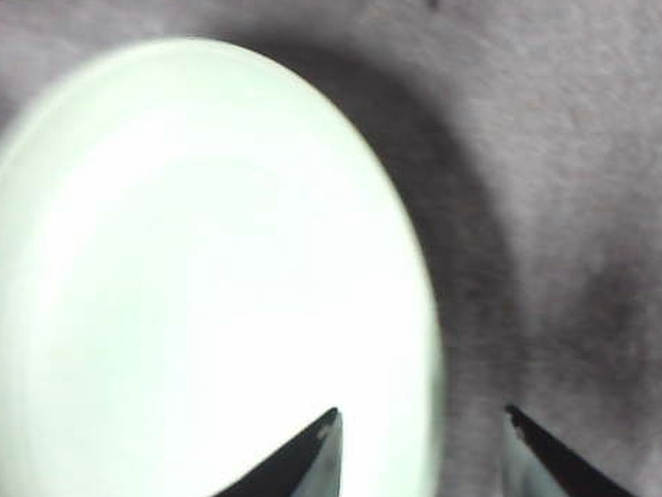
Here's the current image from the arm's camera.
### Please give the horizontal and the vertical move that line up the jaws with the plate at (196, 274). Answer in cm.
7.1 left, then 0.8 up

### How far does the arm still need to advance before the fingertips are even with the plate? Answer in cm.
7.4

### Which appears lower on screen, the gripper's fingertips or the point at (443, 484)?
the point at (443, 484)

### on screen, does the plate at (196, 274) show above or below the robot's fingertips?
above

